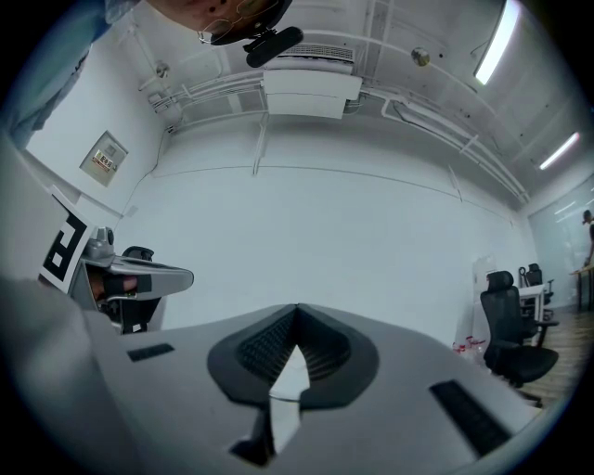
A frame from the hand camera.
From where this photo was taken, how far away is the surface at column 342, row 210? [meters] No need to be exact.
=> 1.1
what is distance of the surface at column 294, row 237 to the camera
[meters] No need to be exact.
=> 1.0
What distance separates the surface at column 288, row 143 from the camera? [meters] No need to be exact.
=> 1.3
